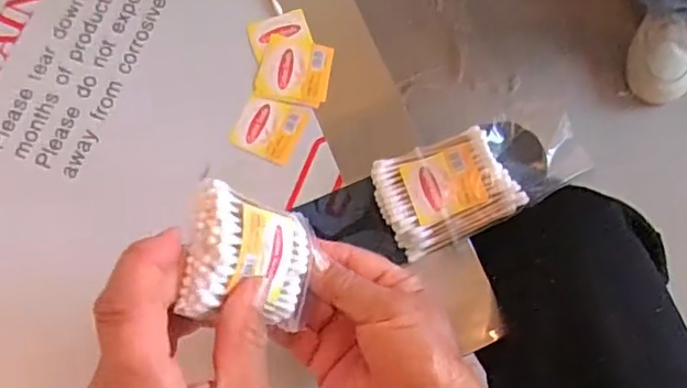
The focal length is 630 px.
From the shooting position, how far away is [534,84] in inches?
36.34

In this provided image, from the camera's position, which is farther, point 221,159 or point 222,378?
point 221,159

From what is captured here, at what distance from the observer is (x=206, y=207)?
0.856ft

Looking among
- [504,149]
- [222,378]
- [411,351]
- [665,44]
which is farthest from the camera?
[665,44]

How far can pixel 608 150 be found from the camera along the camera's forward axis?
936 mm

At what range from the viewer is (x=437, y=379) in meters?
0.298

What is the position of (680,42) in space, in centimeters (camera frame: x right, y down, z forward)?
(45.5, -20.4, 85.3)

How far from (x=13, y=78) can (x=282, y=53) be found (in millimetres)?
186

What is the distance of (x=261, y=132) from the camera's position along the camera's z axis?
417 millimetres

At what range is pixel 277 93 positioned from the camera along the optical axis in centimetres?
42.4

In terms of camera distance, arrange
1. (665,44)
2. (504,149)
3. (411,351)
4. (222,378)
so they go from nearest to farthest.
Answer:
(222,378), (411,351), (504,149), (665,44)

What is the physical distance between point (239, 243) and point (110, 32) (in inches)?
9.80

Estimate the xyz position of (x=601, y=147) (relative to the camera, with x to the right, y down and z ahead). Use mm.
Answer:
(382, -69, 938)

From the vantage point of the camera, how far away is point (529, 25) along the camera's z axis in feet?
2.944

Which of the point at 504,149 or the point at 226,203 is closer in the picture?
the point at 226,203

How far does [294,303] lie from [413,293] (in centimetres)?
6.3

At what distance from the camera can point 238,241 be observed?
10.47 inches

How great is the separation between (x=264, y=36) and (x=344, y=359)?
227mm

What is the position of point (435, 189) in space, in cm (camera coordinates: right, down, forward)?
(5.6, -0.3, 38.3)

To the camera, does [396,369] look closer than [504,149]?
Yes

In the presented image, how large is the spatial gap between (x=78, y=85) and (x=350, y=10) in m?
0.192

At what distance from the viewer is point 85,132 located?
0.423m

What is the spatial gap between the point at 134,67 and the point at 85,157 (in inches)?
2.74
